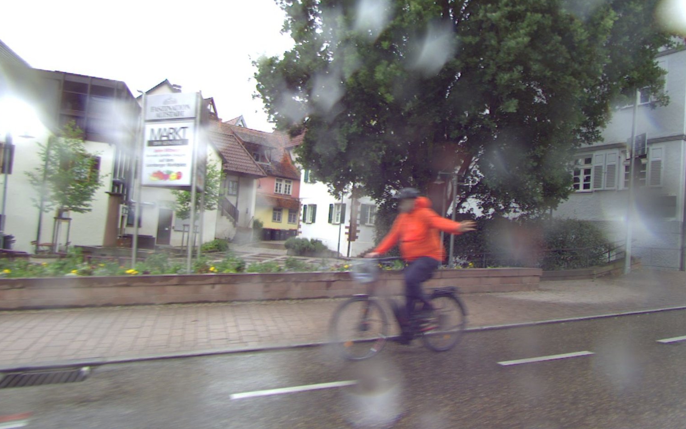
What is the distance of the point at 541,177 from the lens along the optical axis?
530 inches

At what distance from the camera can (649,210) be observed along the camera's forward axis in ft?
50.5

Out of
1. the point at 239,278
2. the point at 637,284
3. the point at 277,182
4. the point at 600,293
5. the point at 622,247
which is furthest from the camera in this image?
the point at 277,182

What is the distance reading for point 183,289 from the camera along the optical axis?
302 inches

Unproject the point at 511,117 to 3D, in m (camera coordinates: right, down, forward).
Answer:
(4.28, -2.37, 11.45)

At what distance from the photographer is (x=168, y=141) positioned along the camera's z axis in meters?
8.82

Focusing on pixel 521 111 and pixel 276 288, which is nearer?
pixel 276 288

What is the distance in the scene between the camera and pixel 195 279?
7.69 meters

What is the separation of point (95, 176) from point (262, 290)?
52.4 feet

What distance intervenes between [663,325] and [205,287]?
49.0ft

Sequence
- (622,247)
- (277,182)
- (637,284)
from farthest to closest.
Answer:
1. (277,182)
2. (622,247)
3. (637,284)

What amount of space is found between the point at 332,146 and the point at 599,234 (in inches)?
337

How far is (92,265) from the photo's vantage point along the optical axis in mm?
8937

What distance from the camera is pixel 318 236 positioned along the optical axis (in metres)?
30.5

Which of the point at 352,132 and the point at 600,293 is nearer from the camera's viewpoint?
the point at 600,293

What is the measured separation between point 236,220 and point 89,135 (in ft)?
48.9

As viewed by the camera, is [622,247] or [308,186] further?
[308,186]

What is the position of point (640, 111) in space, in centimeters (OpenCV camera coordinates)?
(1049, -350, 1586)

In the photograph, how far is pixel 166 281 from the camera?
757cm

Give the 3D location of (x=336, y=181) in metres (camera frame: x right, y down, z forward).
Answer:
(-0.24, -1.18, 16.47)

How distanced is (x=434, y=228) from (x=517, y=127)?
7519mm

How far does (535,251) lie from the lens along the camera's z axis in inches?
532

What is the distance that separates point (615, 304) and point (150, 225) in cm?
2661
